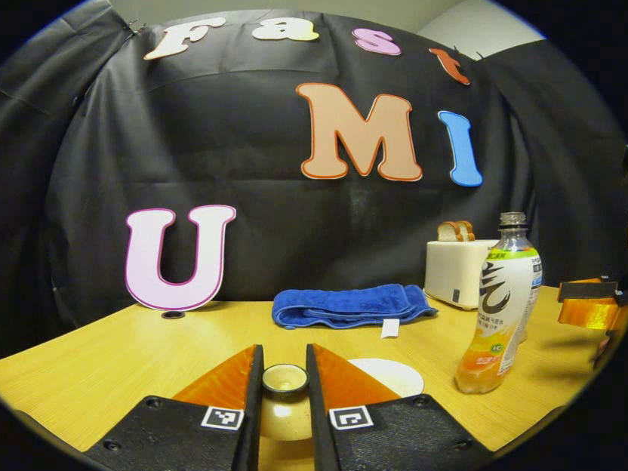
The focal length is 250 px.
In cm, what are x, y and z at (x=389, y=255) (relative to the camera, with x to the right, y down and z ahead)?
(21.4, 6.3, 66.1)

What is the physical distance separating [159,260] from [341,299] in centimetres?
45.9

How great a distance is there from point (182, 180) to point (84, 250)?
373mm

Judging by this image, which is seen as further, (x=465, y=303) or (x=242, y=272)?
(x=242, y=272)

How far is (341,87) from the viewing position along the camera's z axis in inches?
23.68

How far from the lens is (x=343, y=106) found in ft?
1.95

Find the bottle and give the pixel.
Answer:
[501,303]

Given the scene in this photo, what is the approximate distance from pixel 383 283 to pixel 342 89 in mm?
661

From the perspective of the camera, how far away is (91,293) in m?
0.44

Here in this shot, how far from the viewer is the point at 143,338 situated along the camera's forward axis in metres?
0.31

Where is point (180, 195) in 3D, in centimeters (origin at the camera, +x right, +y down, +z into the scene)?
(-35.7, -12.7, 57.3)

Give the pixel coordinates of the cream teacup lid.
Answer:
(284, 417)

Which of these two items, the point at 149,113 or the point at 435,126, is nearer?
the point at 149,113

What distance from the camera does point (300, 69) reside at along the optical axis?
22.80 inches

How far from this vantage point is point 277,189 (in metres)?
0.60

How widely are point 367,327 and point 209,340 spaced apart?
0.28 metres

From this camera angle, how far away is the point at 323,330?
411mm

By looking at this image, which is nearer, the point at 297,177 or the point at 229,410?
the point at 229,410

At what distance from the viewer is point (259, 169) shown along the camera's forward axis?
23.35 inches
